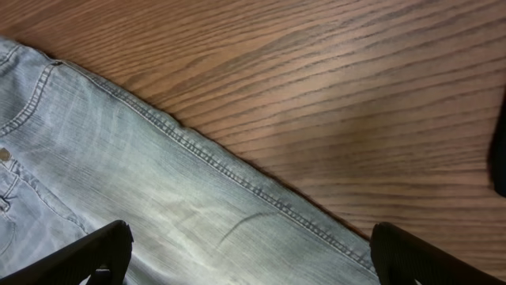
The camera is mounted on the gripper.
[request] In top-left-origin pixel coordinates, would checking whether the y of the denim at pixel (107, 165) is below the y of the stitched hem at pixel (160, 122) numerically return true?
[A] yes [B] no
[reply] [B]
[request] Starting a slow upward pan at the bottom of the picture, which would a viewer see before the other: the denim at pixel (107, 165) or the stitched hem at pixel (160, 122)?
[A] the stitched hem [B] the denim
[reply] [B]
